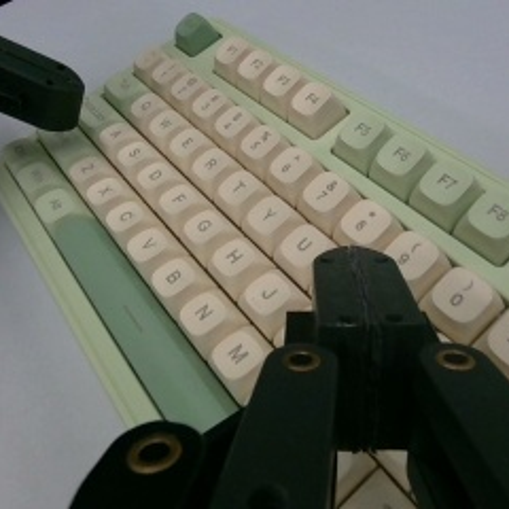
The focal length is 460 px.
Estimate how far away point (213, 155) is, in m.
0.183
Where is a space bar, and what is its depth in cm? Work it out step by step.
Position in the image: (185, 391)
Edges: (115, 340), (159, 307)
Apparent size = sqrt((159 - 115)^2 + (340 - 307)^2) = 55 px
True size ≈ 1.7 cm
Distance = focal length * true size / apparent size = 460 * 1.7 / 55 = 14.2 cm
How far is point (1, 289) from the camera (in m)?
0.203
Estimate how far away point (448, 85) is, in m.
0.231
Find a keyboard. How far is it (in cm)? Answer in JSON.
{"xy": [230, 168], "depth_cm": 17.7}
